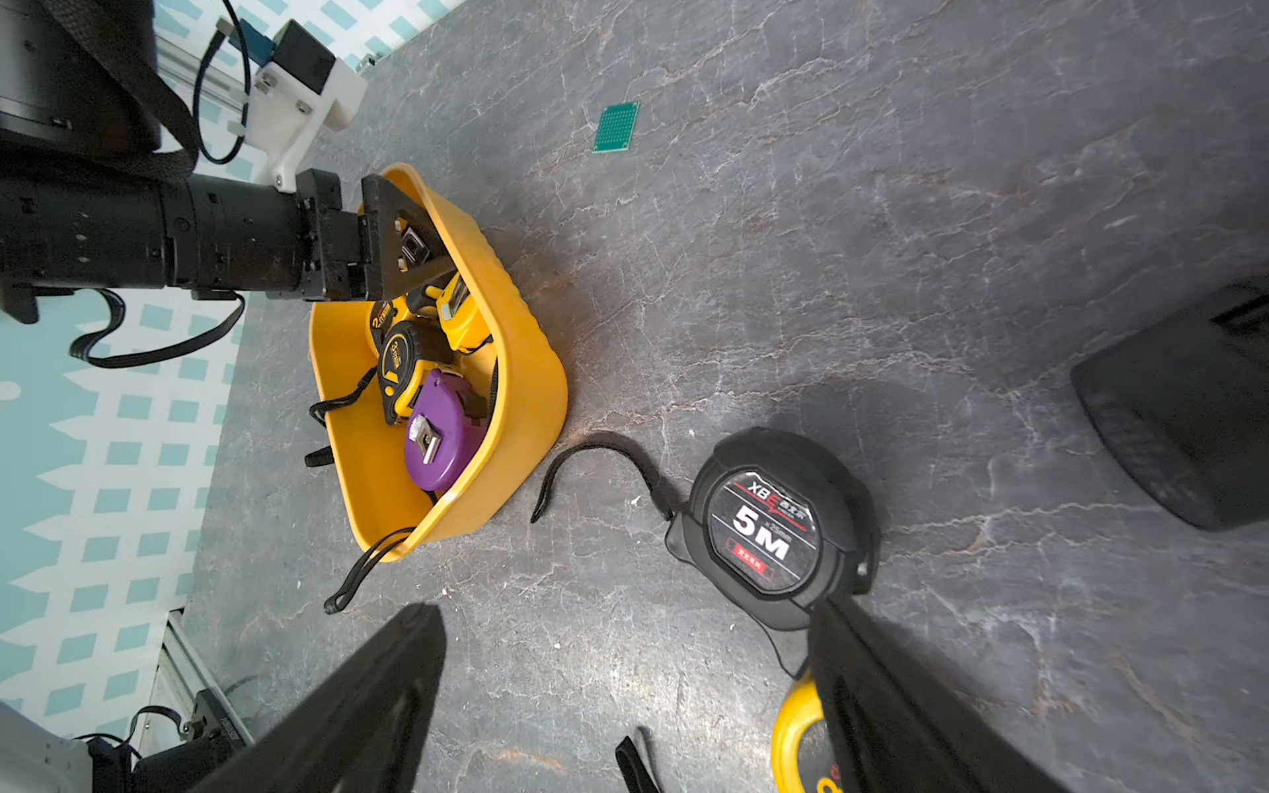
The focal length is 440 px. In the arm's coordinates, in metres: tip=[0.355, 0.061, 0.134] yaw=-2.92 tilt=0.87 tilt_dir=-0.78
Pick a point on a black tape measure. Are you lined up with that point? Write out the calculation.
Black tape measure: at (773, 527)
Where the gripper would land if lowered straight down: (752, 579)
Gap right in the image ≈ 0.010 m
Gap up in the image ≈ 0.018 m
Image right, in the arm's axes = (cos(yaw), sin(yaw)) = (cos(-2.92), sin(-2.92)) = (-0.976, -0.220)
Image up, in the arm's axes = (-sin(yaw), cos(yaw)) = (0.220, -0.976)
Move = gap right × image right + gap up × image up = 0.010 × (-0.976, -0.220) + 0.018 × (0.220, -0.976) = (-0.006, -0.020) m
New position = tip + move = (0.355, 0.061) + (-0.006, -0.020) = (0.349, 0.041) m
Distance to move = √((-0.006)² + (-0.020)²) = 0.021 m
Lined up (within 0.02 m)? 0.021 ≥ 0.02, so no
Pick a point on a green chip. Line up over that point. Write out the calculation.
Green chip: at (615, 133)
Where the gripper would land if lowered straight down: (752, 579)
Gap right in the image ≈ -0.086 m
Gap up in the image ≈ 0.245 m
Image right, in the arm's axes = (cos(yaw), sin(yaw)) = (cos(-2.92), sin(-2.92)) = (-0.976, -0.220)
Image up, in the arm's axes = (-sin(yaw), cos(yaw)) = (0.220, -0.976)
Move = gap right × image right + gap up × image up = -0.086 × (-0.976, -0.220) + 0.245 × (0.220, -0.976) = (0.138, -0.220) m
New position = tip + move = (0.355, 0.061) + (0.138, -0.220) = (0.493, -0.159) m
Distance to move = √(0.138² + (-0.220)²) = 0.260 m
Lined up already (within 0.02 m)? 0.260 ≥ 0.02, so no
